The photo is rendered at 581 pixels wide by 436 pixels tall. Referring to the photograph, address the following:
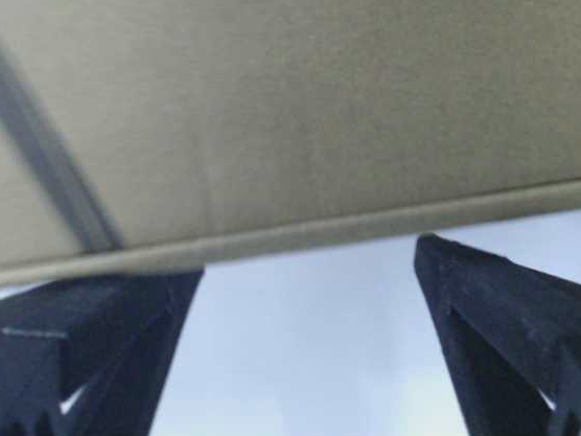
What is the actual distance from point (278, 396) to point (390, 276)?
70 millimetres

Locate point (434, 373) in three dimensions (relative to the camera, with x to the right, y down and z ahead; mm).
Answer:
(59, 64, 279)

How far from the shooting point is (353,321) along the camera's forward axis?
10.89 inches

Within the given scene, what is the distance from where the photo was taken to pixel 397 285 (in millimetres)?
273

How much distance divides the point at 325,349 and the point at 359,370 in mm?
17

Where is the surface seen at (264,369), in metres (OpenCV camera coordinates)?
(-0.011, 0.063, 0.283)

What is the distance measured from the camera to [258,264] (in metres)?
0.278

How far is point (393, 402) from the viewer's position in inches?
11.17

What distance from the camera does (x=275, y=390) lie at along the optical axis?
28.5 centimetres

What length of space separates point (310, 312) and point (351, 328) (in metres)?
0.018

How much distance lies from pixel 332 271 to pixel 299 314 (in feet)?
0.074

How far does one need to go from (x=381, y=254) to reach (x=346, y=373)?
0.053 metres

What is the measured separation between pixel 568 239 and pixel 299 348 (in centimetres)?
11.7

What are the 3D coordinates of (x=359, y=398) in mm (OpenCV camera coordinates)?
(29, 76, 284)

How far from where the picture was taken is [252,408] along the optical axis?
288mm

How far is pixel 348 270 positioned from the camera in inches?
10.79

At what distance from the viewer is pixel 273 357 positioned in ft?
0.926

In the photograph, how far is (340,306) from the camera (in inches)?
10.86
